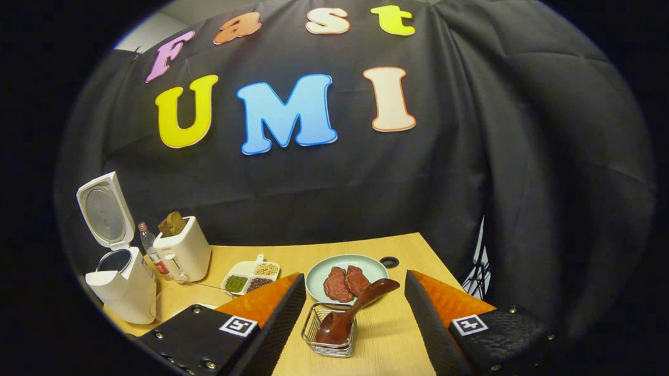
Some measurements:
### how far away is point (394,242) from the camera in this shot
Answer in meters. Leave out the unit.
0.575

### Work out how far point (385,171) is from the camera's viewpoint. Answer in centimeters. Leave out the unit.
68.7

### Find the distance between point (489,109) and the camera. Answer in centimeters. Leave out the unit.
48.8

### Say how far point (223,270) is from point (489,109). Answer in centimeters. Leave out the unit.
105.1

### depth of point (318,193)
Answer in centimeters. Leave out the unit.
71.4

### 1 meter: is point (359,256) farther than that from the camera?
Nope.

